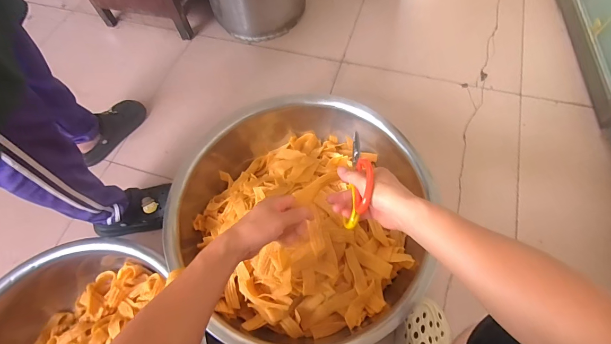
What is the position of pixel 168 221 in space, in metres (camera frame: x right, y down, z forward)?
(-0.309, 0.112, 0.706)

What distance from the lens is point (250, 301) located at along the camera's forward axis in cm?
64.4

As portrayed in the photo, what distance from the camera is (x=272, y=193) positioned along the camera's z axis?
27.47 inches

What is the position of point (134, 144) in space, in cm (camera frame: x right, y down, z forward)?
(-55.9, -9.1, 102.4)

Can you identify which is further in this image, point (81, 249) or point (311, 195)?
point (81, 249)

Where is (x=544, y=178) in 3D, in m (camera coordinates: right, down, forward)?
(0.662, 0.018, 0.866)

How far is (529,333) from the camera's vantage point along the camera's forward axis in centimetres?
30.2

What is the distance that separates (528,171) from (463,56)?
470 millimetres

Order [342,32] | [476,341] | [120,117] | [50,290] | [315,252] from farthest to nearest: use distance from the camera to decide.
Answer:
[342,32], [120,117], [50,290], [315,252], [476,341]

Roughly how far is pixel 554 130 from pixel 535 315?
863mm

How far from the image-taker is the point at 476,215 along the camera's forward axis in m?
0.836

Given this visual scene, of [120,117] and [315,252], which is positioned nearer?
[315,252]

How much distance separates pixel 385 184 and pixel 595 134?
89.4cm

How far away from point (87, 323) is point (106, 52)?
0.976m

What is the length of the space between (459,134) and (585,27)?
0.593m

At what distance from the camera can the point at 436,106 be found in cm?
100.8

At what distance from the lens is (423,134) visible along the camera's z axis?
97.0 centimetres

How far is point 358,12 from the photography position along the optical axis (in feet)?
4.128

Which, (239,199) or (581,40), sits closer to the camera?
(239,199)

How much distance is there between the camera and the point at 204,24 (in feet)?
4.069

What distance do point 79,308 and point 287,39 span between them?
1073 millimetres

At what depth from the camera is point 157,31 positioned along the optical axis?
4.128 ft

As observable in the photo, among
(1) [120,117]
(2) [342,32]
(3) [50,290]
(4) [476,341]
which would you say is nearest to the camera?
(4) [476,341]
